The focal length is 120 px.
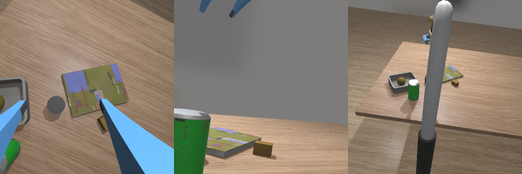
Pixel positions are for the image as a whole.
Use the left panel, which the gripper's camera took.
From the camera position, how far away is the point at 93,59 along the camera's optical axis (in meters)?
0.494

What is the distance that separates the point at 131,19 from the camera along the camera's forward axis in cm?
60.3

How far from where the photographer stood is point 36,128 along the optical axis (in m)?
0.375

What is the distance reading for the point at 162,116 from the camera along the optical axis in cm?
52.5

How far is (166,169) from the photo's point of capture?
0.185ft

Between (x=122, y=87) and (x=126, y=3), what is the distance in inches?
17.59

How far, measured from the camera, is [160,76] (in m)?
0.569

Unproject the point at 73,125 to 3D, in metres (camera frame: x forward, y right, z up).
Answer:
(0.412, -0.050, -0.137)

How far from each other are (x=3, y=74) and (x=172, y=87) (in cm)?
70.2

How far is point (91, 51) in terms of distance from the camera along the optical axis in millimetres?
500

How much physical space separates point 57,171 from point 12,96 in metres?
0.288

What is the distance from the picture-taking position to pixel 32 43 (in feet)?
1.423

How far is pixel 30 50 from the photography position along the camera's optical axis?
1.396 feet

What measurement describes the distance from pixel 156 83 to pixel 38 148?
21.38 inches

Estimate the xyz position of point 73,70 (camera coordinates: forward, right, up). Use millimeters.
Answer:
(458, -54, 66)

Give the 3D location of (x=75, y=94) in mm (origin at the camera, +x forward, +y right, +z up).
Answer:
(424, -43, -25)

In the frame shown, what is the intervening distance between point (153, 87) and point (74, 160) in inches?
17.18
